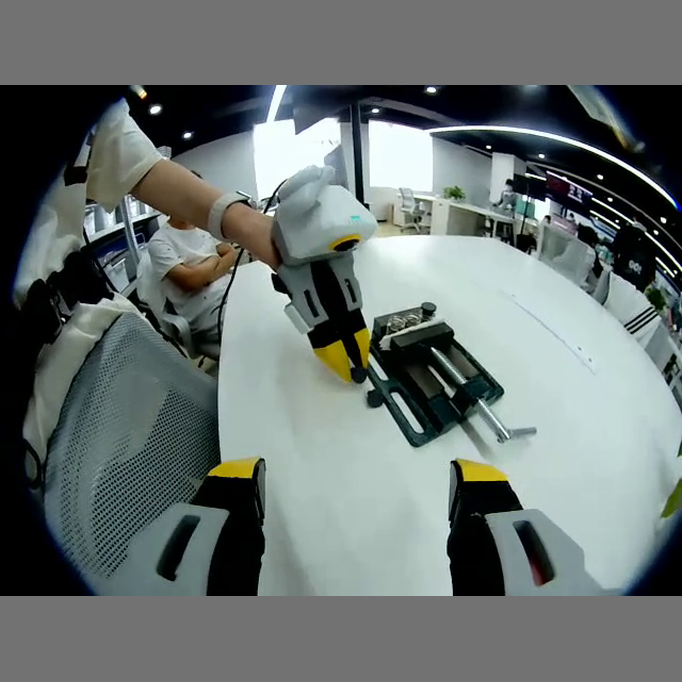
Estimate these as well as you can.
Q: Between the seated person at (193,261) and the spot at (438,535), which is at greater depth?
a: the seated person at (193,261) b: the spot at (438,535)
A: a
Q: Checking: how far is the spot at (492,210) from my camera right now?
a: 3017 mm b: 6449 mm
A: a
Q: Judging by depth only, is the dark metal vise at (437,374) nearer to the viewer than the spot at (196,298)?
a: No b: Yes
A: b
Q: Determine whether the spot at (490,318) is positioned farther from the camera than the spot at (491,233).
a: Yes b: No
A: b
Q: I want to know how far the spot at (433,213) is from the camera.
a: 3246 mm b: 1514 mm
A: a
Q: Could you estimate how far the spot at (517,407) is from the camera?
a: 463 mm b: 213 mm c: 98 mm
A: b
